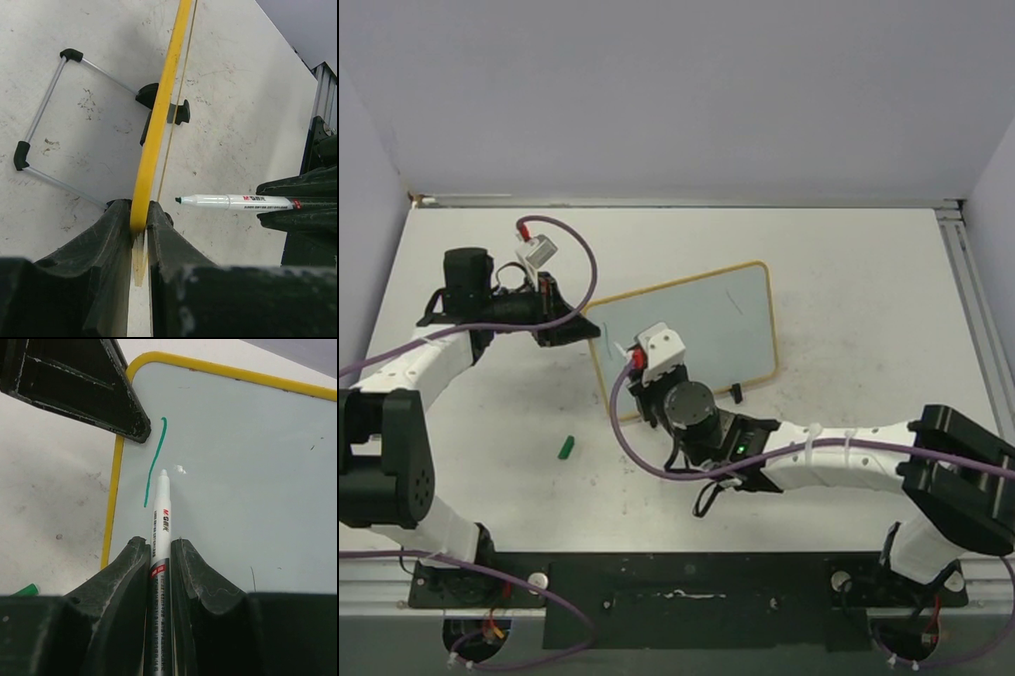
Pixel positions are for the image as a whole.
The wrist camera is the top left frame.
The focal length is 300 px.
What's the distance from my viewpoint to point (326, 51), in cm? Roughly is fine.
77 cm
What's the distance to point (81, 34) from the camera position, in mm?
352 mm
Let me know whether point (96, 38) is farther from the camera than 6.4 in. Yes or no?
Yes
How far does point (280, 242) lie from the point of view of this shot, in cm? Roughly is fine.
47 cm
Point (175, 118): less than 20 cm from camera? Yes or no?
No
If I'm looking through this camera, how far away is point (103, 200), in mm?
306 mm
